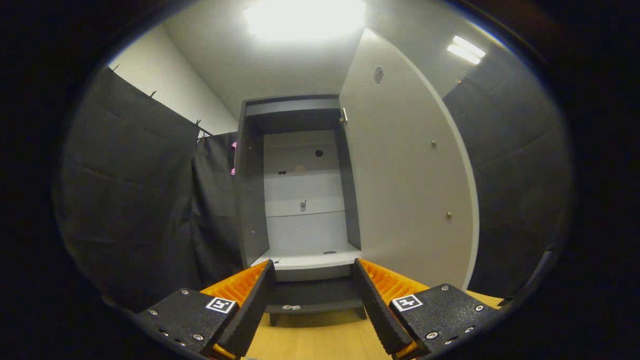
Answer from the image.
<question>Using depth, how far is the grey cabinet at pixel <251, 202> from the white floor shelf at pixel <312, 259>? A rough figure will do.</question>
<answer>0.29 m</answer>
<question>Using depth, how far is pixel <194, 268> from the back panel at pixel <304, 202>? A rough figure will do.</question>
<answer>0.85 m</answer>
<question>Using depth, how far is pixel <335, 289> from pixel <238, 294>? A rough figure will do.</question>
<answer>0.59 m</answer>
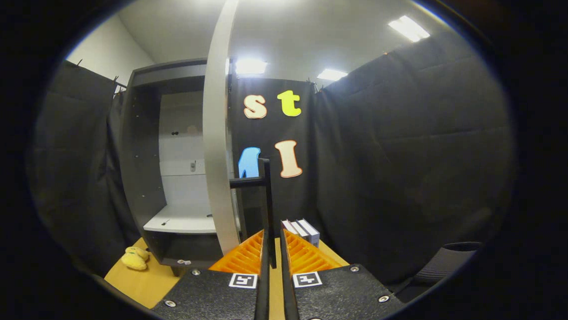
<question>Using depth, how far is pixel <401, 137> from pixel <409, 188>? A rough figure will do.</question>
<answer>0.32 m</answer>
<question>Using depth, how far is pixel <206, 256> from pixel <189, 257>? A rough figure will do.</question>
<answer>0.08 m</answer>
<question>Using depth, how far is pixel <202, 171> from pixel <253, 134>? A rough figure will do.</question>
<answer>1.04 m</answer>
